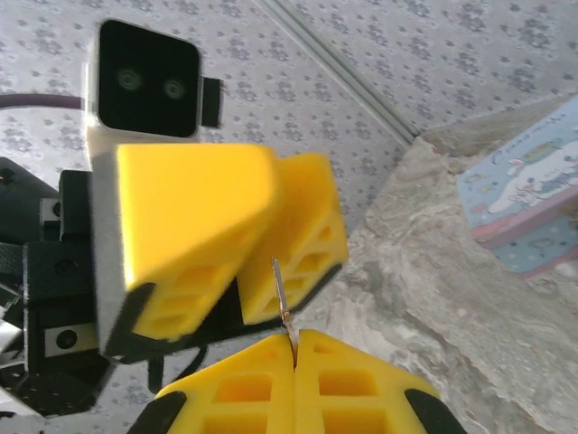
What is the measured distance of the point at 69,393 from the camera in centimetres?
20.9

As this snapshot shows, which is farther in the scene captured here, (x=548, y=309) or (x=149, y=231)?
(x=548, y=309)

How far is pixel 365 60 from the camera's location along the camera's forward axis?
2.434 ft

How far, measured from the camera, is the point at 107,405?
687mm

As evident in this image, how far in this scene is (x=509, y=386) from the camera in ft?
1.06

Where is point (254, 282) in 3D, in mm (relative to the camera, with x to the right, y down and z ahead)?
(-11, 21, 112)

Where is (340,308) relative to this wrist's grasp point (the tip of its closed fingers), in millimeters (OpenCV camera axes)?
(87, 126, 530)

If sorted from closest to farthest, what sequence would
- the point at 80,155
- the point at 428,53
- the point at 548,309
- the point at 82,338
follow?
the point at 82,338 < the point at 548,309 < the point at 428,53 < the point at 80,155

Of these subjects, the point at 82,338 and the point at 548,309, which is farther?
the point at 548,309

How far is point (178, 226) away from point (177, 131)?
0.10 m

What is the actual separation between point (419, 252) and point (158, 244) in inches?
20.77

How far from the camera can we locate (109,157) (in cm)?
8.5

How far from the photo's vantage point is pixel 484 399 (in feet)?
1.10

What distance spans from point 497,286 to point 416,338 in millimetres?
116

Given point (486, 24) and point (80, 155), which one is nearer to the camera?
point (486, 24)

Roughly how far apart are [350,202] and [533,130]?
467 mm

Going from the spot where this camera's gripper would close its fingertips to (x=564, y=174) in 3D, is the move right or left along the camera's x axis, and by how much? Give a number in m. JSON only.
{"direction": "right", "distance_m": 0.254}

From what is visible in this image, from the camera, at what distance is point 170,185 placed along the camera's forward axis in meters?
0.08

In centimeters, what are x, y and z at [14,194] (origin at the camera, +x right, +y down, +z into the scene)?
(-13.8, -1.1, 17.5)

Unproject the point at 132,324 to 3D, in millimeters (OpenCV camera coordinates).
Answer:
(-39, 26, 86)

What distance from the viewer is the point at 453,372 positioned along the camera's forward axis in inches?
14.81

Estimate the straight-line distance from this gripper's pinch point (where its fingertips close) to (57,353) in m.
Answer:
0.08

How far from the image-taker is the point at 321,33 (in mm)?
749

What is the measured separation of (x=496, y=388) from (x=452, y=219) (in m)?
0.26

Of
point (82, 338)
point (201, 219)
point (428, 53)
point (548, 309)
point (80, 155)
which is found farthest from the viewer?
point (80, 155)

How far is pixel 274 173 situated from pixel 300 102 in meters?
0.75

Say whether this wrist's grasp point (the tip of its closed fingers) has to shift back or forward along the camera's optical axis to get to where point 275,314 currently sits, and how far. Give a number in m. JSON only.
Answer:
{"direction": "forward", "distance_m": 0.029}
